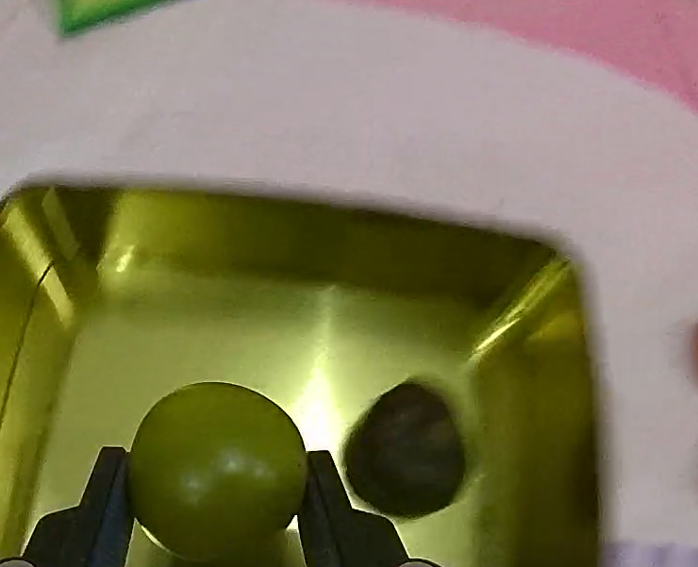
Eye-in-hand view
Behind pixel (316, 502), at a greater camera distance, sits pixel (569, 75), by 0.18 m.
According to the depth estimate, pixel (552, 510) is 0.16 m from the camera.
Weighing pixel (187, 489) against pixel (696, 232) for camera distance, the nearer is pixel (187, 489).
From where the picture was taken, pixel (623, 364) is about 0.20 m away.
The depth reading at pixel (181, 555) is 0.11 m.
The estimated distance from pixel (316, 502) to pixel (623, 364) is 0.15 m.
